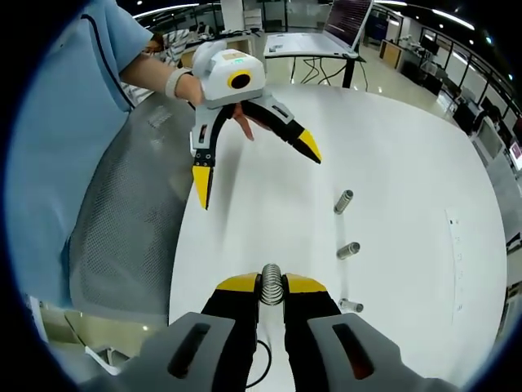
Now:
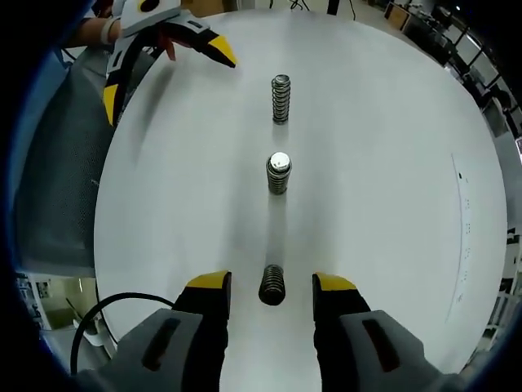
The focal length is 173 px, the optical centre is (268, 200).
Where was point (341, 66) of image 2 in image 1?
[369, 156]
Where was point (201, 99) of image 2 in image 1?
[279, 187]
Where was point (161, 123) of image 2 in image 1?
[247, 203]
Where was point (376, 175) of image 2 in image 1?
[392, 240]
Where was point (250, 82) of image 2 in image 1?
[313, 176]
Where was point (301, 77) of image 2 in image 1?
[345, 172]
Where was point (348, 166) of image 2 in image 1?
[377, 237]
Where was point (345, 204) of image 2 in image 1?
[376, 260]
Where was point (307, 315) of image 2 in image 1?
hidden
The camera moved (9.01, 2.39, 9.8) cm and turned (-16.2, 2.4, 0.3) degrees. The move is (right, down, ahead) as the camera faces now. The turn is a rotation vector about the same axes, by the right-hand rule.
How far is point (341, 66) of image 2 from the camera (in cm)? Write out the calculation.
In image 1: (369, 156)
Lens distortion: too large to triangulate
Depth by eye ≈ 18.7 cm
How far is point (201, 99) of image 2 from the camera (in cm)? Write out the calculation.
In image 1: (279, 187)
Lens distortion: too large to triangulate
Depth by eye ≈ 17.8 cm
